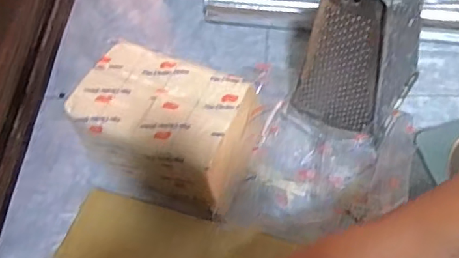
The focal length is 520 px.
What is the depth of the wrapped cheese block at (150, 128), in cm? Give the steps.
Edges: (79, 82), (249, 157)
Physical size ≈ 15.8 cm
Size in the image = √((249 − 79)² + (157 − 82)²) = 186 px
Distance from the camera = focal length × physical size ÷ size in the image = 520 × 15.8 ÷ 186 = 44.2 cm
